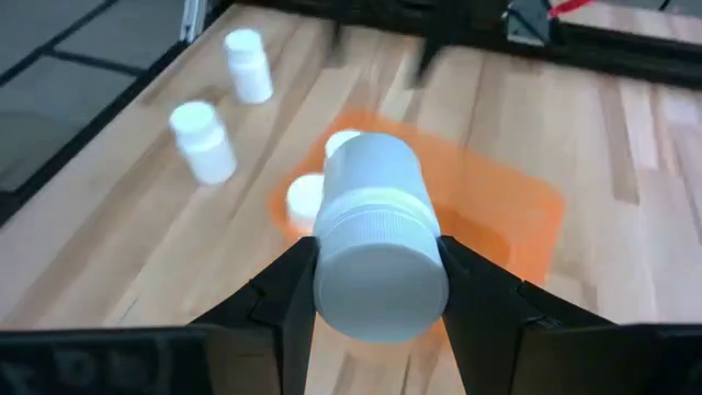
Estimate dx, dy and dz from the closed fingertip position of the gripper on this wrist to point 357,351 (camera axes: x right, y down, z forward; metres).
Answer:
(-0.004, 0.094, 0.146)

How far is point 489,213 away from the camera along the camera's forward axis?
32.3 cm

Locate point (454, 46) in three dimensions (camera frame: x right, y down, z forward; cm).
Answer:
(14.2, -19.7, 47.2)

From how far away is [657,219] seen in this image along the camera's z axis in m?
0.319

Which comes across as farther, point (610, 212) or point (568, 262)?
point (610, 212)

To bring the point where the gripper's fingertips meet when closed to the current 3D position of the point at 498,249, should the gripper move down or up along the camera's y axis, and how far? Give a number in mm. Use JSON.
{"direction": "down", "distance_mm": 28}

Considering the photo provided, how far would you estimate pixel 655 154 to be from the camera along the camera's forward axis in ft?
1.195

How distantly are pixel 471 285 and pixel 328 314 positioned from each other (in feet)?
0.121

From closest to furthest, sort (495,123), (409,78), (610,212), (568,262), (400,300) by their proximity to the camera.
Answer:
(400,300), (568,262), (610,212), (495,123), (409,78)

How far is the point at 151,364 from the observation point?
33 millimetres

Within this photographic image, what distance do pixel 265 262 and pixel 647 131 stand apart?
422 mm

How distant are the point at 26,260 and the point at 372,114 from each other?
342mm

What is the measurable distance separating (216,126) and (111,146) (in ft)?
0.481

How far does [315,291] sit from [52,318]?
284 millimetres

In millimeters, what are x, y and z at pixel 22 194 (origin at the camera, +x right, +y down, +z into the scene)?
(-300, 0, 326)

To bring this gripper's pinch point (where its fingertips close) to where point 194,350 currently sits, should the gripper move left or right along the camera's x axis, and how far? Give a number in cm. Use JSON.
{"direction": "left", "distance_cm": 2.5}

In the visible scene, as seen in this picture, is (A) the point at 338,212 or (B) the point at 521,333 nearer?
(B) the point at 521,333

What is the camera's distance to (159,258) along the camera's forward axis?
0.295 metres

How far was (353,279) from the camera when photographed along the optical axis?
0.090m

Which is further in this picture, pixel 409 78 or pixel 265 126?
pixel 409 78

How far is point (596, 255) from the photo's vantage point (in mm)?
299

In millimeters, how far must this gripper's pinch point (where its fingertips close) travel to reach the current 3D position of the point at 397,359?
176

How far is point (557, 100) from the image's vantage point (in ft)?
1.353

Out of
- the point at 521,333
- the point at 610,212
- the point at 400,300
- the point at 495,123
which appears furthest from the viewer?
the point at 495,123

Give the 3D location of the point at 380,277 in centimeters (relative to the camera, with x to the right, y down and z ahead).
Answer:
(0.8, 2.1, 9.0)

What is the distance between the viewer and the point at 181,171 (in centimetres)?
34.7

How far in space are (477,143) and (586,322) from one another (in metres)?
0.337
